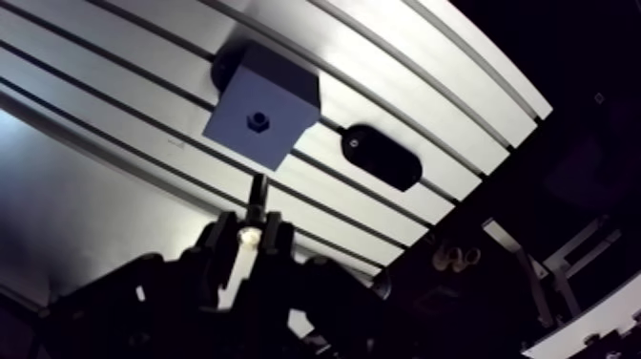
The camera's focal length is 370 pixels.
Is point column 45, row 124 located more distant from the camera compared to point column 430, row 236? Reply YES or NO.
NO
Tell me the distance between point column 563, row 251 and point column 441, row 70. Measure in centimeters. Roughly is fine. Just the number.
237
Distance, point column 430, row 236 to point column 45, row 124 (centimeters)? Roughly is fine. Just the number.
185
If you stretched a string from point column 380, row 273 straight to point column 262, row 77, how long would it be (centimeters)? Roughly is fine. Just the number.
38
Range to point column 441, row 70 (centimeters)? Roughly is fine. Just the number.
34
